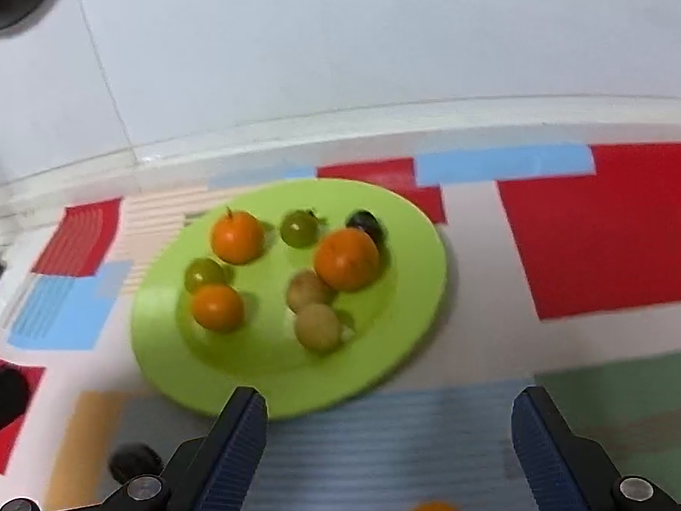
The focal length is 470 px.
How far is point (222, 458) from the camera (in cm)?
8.3
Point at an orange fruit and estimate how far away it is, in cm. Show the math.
Position in the image: (345, 256)
Endpoints: (324, 237), (369, 282)
Apparent span = √((369 - 324)² + (282 - 237)²) = 64 px
Real span ≈ 4.0 cm
Distance from the camera = focal length · real span / apparent span = 470 · 4.0 / 64 = 29.4 cm
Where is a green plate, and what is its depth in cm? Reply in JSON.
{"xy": [196, 367], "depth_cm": 26.2}
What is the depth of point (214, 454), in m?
0.08
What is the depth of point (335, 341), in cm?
26.1
